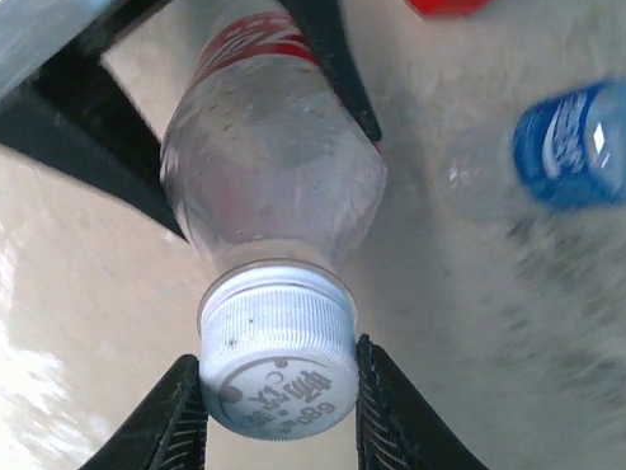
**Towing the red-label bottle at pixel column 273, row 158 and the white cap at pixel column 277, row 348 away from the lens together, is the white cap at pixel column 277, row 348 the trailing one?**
Yes

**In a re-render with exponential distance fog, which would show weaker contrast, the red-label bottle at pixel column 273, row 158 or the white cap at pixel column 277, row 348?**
The red-label bottle

